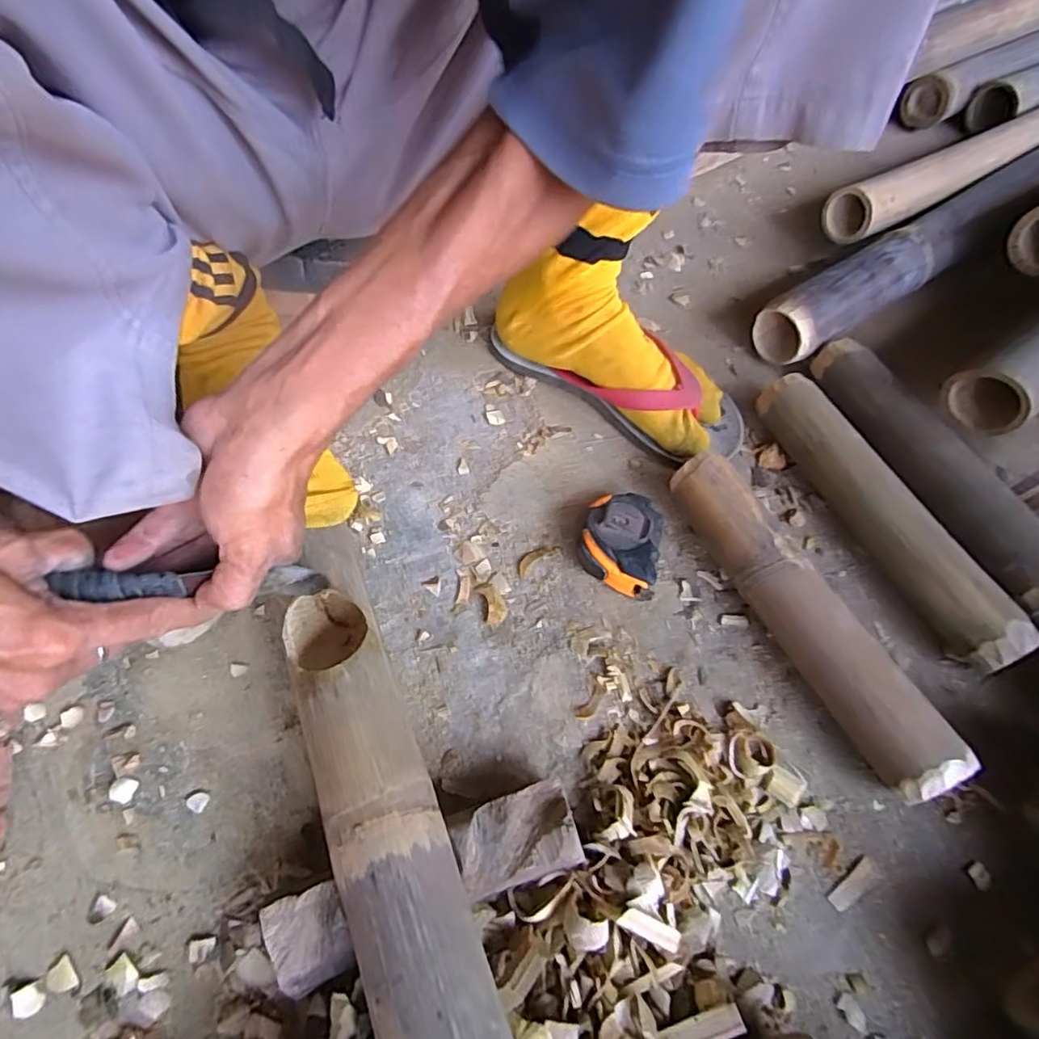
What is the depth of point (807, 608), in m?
0.39
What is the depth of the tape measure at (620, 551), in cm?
44.0
